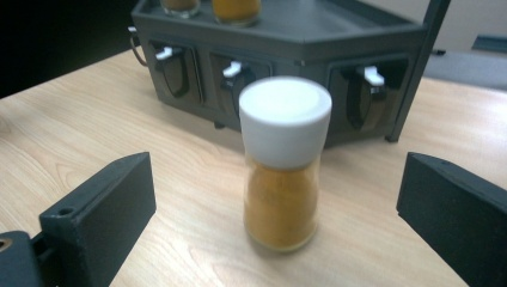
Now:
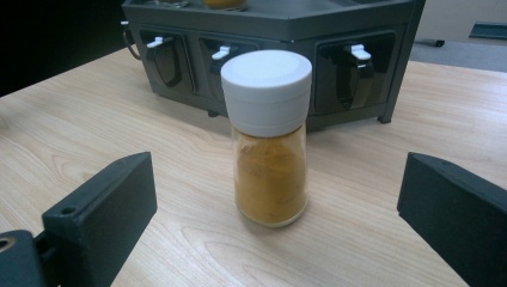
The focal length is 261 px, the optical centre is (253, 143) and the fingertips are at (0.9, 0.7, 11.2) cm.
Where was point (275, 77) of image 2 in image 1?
[296, 112]
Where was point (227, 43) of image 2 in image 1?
[239, 59]
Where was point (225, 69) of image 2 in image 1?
[243, 99]
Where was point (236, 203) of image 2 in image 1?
[244, 224]
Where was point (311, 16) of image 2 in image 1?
[327, 40]
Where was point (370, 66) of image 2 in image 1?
[382, 90]
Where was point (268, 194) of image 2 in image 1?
[279, 221]
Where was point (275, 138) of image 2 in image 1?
[290, 169]
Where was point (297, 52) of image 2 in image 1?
[312, 79]
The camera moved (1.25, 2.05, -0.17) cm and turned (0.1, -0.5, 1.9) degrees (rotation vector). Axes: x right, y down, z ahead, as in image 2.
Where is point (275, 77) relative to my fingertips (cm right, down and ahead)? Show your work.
Match in image 1: (296, 112)
Lens distortion: small
Without the rotation = (296, 112) rotated by (-0.1, 0.5, -1.9) degrees = (297, 111)
Parallax in y = 111 - 77 = 34 px
Pixels from centre = 111 - 143 = -32 px
Depth = (focal length × move down - pixels from centre × move ahead) / parallax = (261 × 2.05 - (-32) × (-0.17)) / 34 = (535.05 - 5.44) / 34 = 529.61 / 34 = 15.6 cm
Right of the camera = (x - centre x) × depth / focal length = (275 - 253) × 15.6 / 261 = 1.3 cm
Down from the camera = (y - centre y) × depth / focal length = (77 - 143) × 15.6 / 261 = -3.9 cm
Offset = (right, down, depth) - fingertips = (1.3, -3.9, 15.6) - (0.9, 0.7, 11.2) = (0.4, -4.6, 4.4) cm
If I closed now, would that point be between the fingertips? no
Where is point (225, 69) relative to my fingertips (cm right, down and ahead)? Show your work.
Match in image 1: (243, 99)
Lens distortion: small
Without the rotation = (243, 99) rotated by (-0.1, 0.5, -1.9) degrees = (244, 100)
Parallax in y = 100 - 69 = 31 px
Pixels from centre = 100 - 143 = -43 px
Depth = (focal length × move down - pixels from centre × move ahead) / parallax = (261 × 2.05 - (-43) × (-0.17)) / 31 = (535.05 - 7.31) / 31 = 527.74 / 31 = 17.0 cm
Right of the camera = (x - centre x) × depth / focal length = (225 - 253) × 17.0 / 261 = -1.8 cm
Down from the camera = (y - centre y) × depth / focal length = (69 - 143) × 17.0 / 261 = -4.8 cm
Offset = (right, down, depth) - fingertips = (-1.8, -4.8, 17.0) - (0.9, 0.7, 11.2) = (-2.7, -5.5, 5.8) cm
If I closed now, would that point be between the fingertips? no
